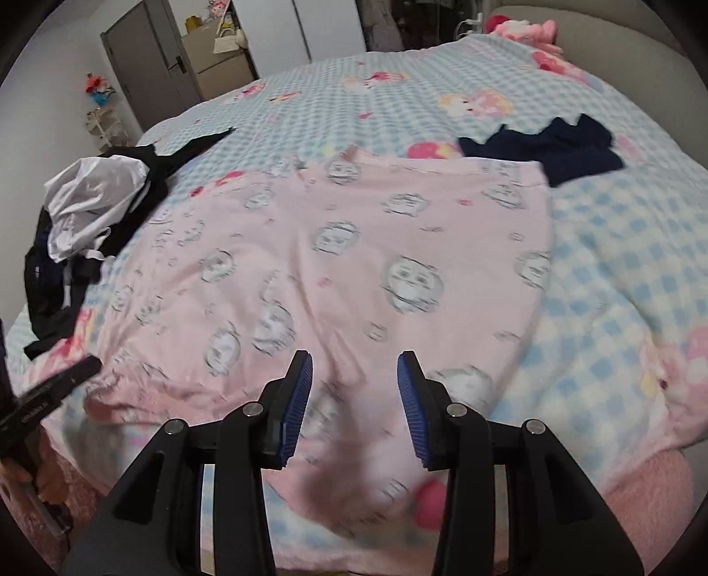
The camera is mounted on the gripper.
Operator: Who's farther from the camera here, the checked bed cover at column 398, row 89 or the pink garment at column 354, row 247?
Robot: The checked bed cover.
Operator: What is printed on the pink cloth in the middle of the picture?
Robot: Round white cartoon characters
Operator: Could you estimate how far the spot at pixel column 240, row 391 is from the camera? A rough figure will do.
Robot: About 17 centimeters.
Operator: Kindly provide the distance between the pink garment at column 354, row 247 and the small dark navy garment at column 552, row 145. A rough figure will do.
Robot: About 30 centimeters.
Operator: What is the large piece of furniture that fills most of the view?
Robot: A bed
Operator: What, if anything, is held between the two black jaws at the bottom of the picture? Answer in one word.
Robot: Nothing
